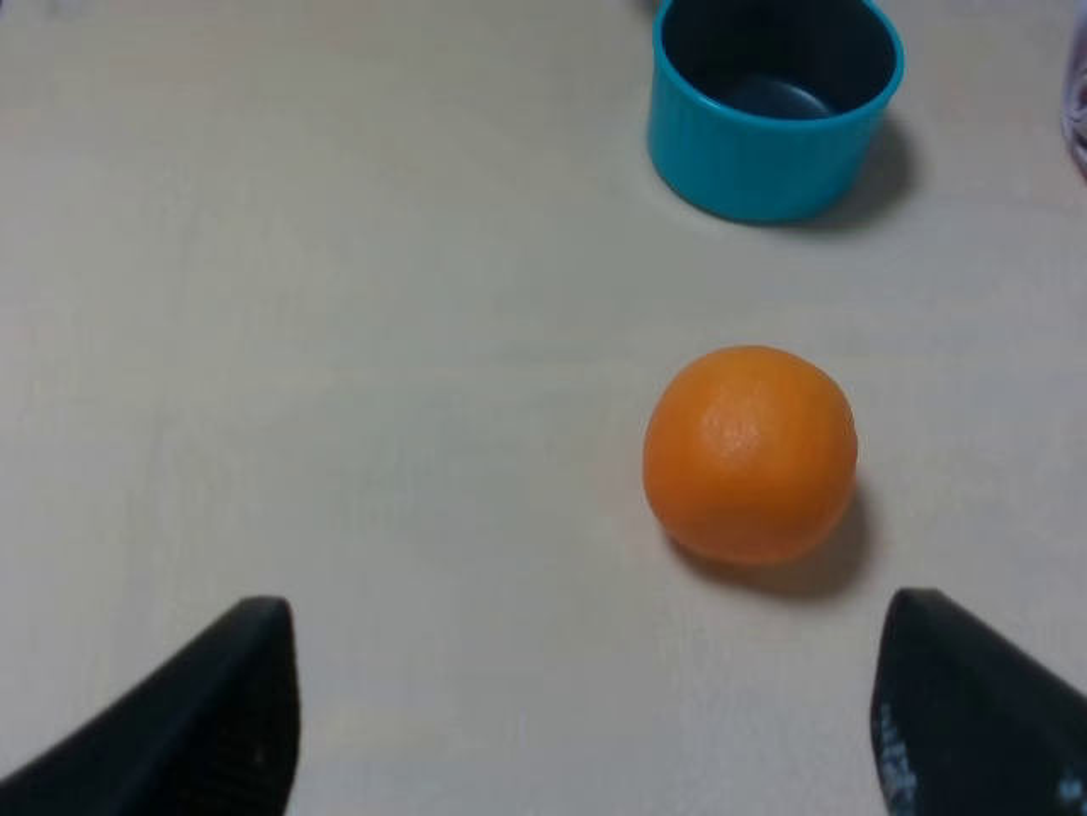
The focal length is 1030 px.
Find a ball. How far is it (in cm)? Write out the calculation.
Pixel: (748, 453)
Edge pixels: (749, 347), (749, 566)
Size in the image = 566 - 347 = 219 px
Real size ≈ 7.8 cm
Depth = focal length * real size / size in the image = 1030 * 7.8 / 219 = 36.7 cm
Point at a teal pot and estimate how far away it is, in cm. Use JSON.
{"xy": [777, 102], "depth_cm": 50.3}
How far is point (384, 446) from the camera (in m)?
0.415
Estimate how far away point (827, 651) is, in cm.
37.0
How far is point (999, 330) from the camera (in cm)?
45.6
